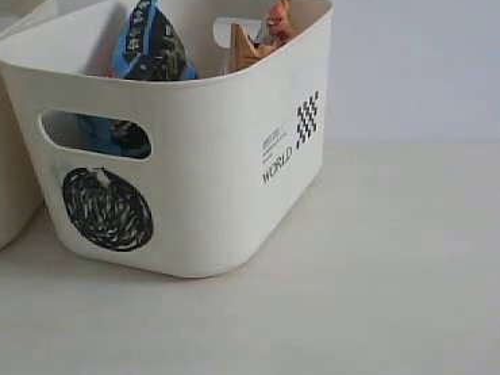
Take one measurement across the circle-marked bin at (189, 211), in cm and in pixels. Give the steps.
Real size ≈ 22.9 cm
Opposite edges: (25, 134), (322, 134)
Size in pixels = 322 - 25 = 297 px
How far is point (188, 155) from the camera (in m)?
0.40
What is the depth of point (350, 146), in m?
0.66
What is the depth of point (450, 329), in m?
0.42
